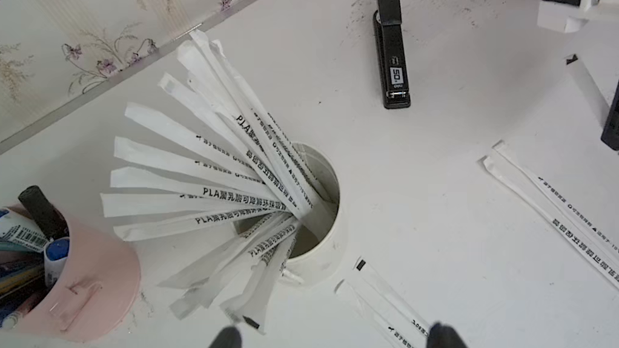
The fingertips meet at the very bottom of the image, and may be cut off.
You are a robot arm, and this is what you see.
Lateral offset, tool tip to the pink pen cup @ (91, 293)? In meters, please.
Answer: left: 0.211 meters
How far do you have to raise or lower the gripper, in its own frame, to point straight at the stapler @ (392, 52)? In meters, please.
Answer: down: 0.068 meters
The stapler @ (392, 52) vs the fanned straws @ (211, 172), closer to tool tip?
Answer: the fanned straws
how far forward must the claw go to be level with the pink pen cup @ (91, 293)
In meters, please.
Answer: 0.180 meters
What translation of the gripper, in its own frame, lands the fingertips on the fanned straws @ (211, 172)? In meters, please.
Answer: left: 0.099 meters, down: 0.085 meters, forward: 0.192 meters
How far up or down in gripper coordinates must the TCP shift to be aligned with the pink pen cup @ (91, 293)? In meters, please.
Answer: down: 0.191 meters
